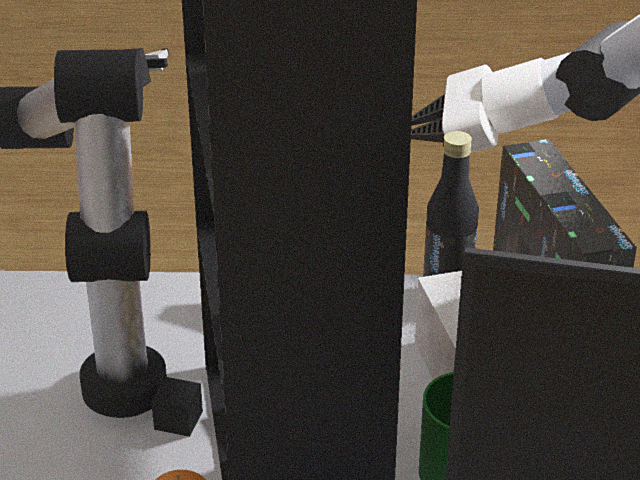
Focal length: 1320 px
[INFO] the bottle seen at column 451, row 210 depth from viewpoint: 5 ft
[INFO] the cube seen at column 177, row 406 range from camera: 5 ft
[INFO] camera-to-surface at column 38, row 109 distance: 5 ft
[INFO] the surface at column 499, row 62/the surface at column 242, row 147 farther from lens: The surface at column 499, row 62
[INFO] the surface at column 247, row 458 depth from viewpoint: 4 ft
